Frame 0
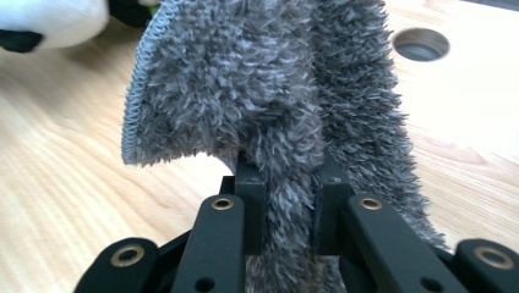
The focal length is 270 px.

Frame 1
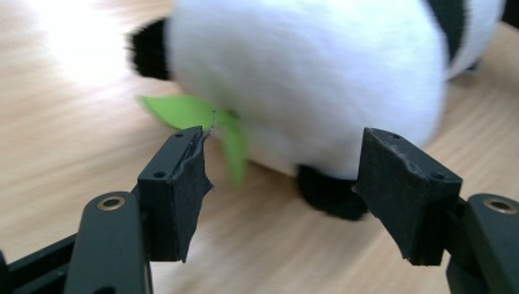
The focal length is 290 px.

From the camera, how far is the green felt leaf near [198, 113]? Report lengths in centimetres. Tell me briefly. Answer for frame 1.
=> It's about 13.3cm away.
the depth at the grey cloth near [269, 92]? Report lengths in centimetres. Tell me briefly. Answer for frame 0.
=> Around 7.7cm.
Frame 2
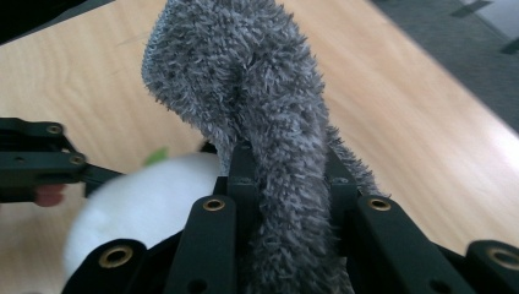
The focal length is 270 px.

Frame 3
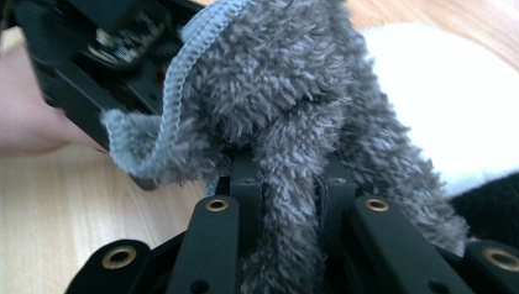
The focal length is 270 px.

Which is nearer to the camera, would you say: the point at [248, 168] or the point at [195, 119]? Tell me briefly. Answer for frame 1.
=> The point at [195, 119] is closer.
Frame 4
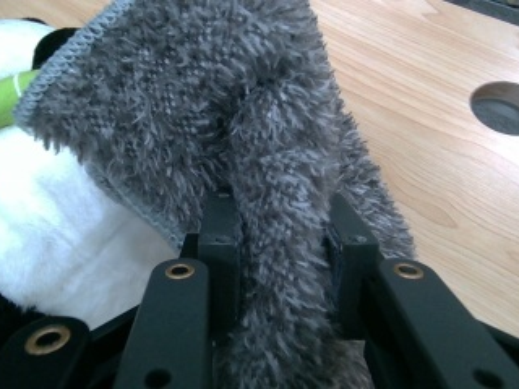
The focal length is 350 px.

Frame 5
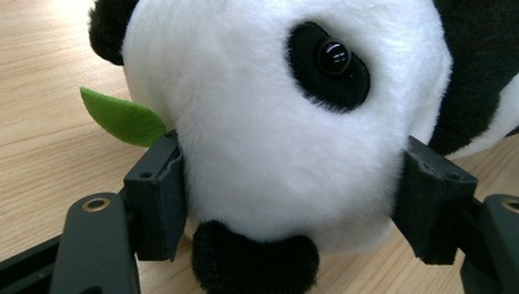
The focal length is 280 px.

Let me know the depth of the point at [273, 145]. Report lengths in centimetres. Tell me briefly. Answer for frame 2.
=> Approximately 8.3cm.
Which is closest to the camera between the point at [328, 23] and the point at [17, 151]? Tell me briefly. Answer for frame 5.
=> The point at [328, 23] is nearer.
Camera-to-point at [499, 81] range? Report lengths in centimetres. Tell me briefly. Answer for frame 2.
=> Maybe 104.8cm.
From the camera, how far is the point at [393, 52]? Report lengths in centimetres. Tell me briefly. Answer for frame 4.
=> The point at [393, 52] sits about 28.7cm away.
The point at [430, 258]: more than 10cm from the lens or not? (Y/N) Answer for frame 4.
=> Y
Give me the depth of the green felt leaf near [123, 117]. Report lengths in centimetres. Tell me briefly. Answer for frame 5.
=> Maybe 9.6cm.
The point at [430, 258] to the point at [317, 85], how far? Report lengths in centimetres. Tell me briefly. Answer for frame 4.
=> Best guess: 15.3cm.
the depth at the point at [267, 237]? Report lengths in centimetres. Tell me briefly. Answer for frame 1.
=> Depth: 15.1cm.
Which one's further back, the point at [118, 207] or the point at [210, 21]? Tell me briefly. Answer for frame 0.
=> The point at [118, 207] is deeper.
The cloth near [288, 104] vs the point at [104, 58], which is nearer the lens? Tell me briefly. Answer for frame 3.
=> Looks like the cloth near [288, 104].
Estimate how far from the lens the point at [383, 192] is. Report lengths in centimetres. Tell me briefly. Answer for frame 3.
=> Looks like 9.6cm.
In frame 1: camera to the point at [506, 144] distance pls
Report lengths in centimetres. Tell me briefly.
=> It's 24.6cm away.
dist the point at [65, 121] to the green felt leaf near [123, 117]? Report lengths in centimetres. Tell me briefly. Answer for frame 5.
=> Roughly 7.8cm in a straight line.
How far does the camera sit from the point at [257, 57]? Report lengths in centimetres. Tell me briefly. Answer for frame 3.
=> Roughly 8.1cm.
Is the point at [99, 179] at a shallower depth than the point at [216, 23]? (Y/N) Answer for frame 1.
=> N
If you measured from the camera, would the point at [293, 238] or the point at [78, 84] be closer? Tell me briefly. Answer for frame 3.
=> The point at [293, 238] is closest.
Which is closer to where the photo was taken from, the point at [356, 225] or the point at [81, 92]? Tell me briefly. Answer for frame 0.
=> Should be the point at [356, 225].
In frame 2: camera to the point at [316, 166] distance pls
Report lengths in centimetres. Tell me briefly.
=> I'd estimate 8.0cm.
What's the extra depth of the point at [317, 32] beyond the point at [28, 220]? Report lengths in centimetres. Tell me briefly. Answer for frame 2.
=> It's 8.0cm farther away.
